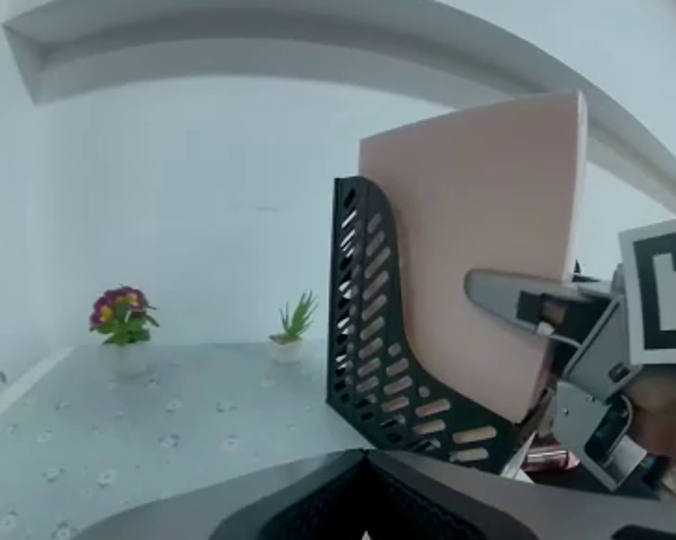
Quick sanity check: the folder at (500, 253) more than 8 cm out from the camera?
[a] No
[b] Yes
[b] Yes
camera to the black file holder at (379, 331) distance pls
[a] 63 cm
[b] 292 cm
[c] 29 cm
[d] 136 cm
[c] 29 cm
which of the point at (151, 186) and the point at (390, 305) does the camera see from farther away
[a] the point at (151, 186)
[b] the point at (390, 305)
[a] the point at (151, 186)
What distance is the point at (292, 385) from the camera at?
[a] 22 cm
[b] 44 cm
[b] 44 cm
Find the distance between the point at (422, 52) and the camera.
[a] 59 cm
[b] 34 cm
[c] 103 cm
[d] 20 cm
[a] 59 cm
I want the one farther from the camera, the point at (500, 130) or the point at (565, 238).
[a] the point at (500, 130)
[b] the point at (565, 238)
[a] the point at (500, 130)
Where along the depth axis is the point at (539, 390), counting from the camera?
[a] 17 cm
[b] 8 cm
[a] 17 cm
